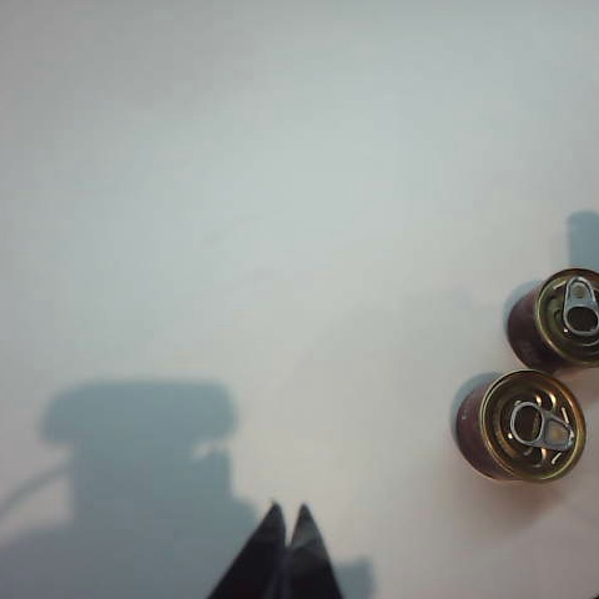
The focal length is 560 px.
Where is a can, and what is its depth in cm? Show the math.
Pixel: (521, 424)
Edges: (456, 426), (584, 426)
Span in the image = 584 - 456 = 128 px
Physical span ≈ 6.2 cm
Distance from the camera = focal length × physical span / span in the image = 560 × 6.2 / 128 = 27.1 cm
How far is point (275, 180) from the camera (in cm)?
33.3
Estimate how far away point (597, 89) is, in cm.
39.0
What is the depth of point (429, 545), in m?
0.29
